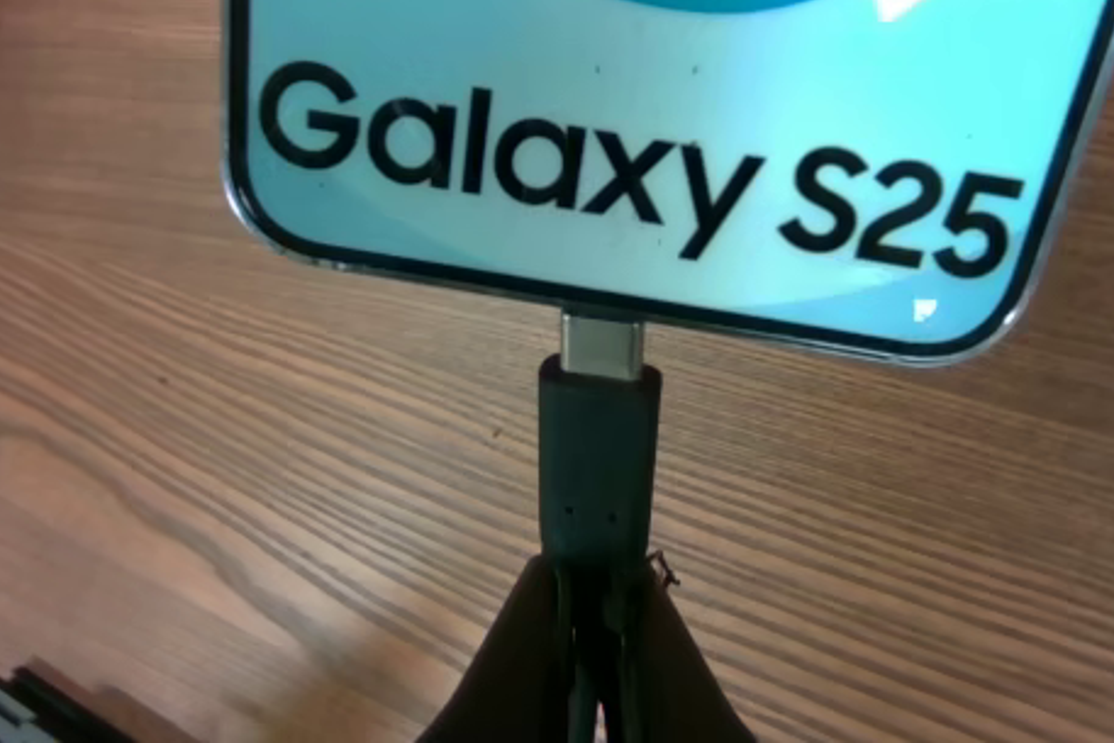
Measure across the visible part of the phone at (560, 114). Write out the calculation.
Actual size: about 6.9 cm
Endpoints: (227, 114), (1093, 114)
Size in the image = 1093 - 227 = 866 px
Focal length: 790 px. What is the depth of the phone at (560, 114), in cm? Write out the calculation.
Depth = focal length * actual size / size in the image = 790 * 6.9 / 866 = 6.3 cm
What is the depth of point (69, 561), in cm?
42.7
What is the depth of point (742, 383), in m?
0.28
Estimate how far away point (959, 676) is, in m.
0.25
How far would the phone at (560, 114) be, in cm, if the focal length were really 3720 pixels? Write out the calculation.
Depth = focal length * actual size / size in the image = 3720 * 6.9 / 866 = 29.6 cm
